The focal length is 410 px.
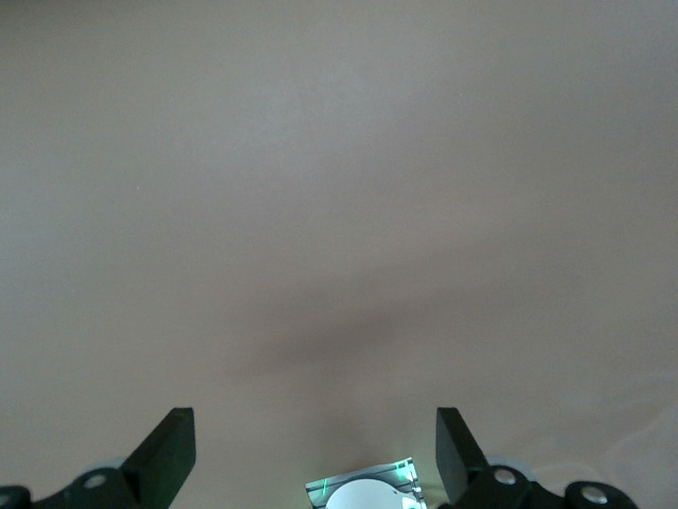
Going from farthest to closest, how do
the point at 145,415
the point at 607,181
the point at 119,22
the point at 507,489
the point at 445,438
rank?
the point at 145,415
the point at 607,181
the point at 119,22
the point at 445,438
the point at 507,489

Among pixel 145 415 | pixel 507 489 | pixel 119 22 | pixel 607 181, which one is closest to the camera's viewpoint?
pixel 507 489

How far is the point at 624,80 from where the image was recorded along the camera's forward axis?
1.900ft

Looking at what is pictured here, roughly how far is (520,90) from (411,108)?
0.516ft

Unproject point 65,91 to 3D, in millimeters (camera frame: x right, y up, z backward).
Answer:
(-388, 234, -570)

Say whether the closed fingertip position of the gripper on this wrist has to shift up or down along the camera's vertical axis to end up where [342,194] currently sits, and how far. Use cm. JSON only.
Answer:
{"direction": "up", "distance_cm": 15.7}

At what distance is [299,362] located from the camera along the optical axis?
2.169ft

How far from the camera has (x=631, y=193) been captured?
613 millimetres

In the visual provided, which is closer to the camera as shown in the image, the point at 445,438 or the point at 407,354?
the point at 445,438

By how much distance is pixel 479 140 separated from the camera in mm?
594

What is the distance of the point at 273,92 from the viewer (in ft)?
1.888

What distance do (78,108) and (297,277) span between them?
0.391 m

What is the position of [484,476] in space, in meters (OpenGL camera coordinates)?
(0.037, -0.057, -0.106)

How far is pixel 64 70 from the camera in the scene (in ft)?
1.850

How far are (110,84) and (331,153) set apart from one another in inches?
12.66

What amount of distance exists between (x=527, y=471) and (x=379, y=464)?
25.8 cm

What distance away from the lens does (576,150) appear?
598mm

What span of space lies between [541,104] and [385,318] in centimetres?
38.9

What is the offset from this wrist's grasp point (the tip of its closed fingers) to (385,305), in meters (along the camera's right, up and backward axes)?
(0.077, -0.011, -0.479)

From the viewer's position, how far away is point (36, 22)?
1.807ft

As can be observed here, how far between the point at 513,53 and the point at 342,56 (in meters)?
0.239

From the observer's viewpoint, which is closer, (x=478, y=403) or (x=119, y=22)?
(x=119, y=22)

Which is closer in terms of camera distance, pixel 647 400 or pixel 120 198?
pixel 120 198

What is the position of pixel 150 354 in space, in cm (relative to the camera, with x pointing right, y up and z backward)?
(-30.6, -15.3, -65.4)

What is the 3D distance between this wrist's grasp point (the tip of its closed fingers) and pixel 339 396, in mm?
536

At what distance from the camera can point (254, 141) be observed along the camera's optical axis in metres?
0.589

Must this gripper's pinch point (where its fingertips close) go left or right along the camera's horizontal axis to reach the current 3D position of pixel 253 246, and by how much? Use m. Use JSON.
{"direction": "left", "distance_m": 0.123}
